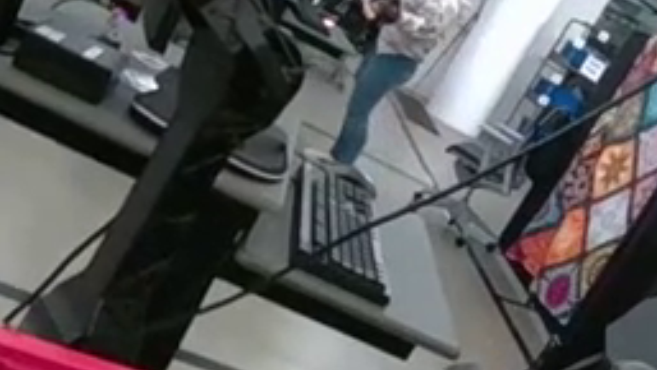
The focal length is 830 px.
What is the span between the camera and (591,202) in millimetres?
3981

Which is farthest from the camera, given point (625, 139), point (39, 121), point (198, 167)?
point (625, 139)

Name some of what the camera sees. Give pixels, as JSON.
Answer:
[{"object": "person", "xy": [412, 21]}]

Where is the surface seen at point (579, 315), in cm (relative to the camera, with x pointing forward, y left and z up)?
(69.5, -21.9, -11.4)

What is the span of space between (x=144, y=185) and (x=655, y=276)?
0.420 metres

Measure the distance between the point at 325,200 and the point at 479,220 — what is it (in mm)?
3932

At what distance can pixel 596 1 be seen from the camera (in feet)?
16.698

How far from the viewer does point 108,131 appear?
1120 millimetres

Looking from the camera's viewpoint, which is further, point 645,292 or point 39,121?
point 39,121

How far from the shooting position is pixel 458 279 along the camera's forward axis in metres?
4.395

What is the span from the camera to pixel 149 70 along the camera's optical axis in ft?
4.100

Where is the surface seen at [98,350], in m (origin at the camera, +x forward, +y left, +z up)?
(0.658, 0.171, -0.127)

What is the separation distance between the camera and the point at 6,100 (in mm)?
1118

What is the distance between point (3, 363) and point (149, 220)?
16.1 cm

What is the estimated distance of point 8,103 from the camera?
3.672 feet

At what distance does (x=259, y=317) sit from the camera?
3.238 metres

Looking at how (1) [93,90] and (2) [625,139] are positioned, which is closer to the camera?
(1) [93,90]

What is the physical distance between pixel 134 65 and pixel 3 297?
5.104ft
